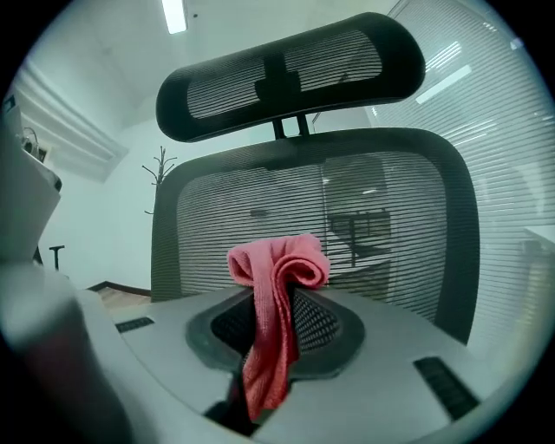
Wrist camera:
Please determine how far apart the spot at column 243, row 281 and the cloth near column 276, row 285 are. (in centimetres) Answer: 2.6
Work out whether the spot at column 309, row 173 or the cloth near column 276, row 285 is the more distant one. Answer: spot at column 309, row 173
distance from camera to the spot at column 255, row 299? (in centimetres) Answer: 8.6
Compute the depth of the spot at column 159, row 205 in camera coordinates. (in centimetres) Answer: 20.5
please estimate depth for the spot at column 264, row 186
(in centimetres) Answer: 19.0
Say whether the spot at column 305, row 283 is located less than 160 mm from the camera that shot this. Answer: yep
